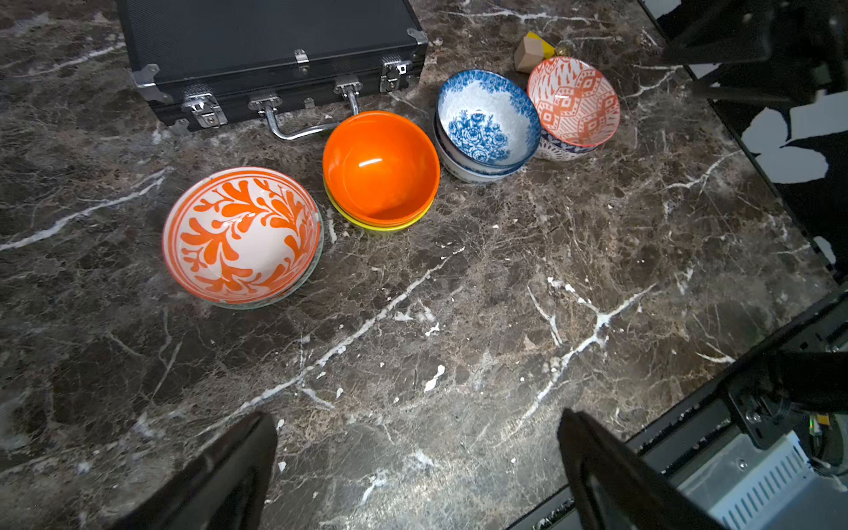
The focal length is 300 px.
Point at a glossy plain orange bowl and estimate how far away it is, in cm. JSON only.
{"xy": [381, 159], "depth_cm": 31.7}
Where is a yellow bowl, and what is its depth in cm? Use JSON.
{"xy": [366, 227], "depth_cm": 27.4}
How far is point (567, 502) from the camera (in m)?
0.285
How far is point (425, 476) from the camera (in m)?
0.271
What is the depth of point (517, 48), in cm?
46.3
